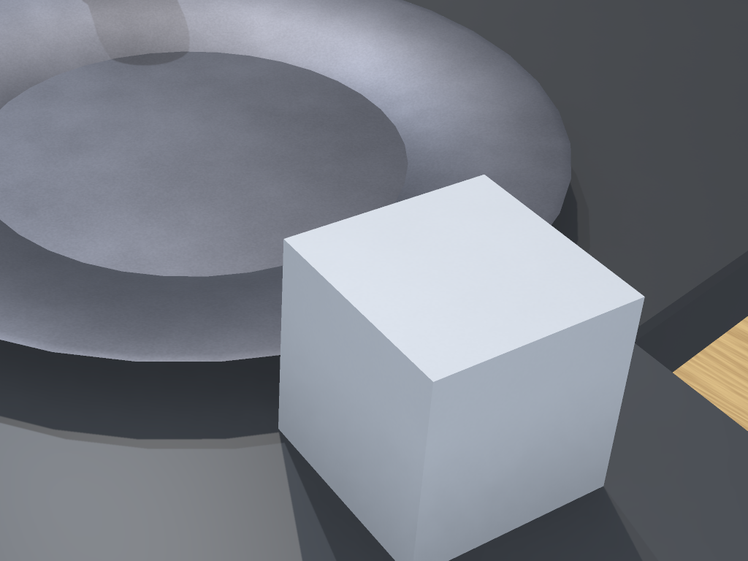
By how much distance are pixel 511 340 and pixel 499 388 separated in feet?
0.034

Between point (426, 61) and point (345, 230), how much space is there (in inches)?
7.14

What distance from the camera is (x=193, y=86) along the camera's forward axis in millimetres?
475

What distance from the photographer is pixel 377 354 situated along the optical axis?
11.49 inches

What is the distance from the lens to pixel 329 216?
0.416 m

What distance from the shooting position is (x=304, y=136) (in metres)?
0.453

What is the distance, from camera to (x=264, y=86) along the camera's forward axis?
0.478 metres

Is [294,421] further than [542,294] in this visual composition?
Yes

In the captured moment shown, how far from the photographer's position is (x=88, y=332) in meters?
0.350

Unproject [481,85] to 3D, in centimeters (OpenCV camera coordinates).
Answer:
(3.6, -6.5, 47.1)

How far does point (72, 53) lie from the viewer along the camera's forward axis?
1.589ft

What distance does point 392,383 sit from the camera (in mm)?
290

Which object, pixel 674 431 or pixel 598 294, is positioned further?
pixel 674 431

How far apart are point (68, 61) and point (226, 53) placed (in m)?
0.055

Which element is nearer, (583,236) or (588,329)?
(588,329)

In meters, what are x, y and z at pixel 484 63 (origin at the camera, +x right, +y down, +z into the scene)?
(0.038, -0.074, 0.481)

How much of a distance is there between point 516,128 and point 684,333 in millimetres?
87

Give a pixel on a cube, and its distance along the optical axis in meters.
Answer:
(452, 366), 0.280 meters
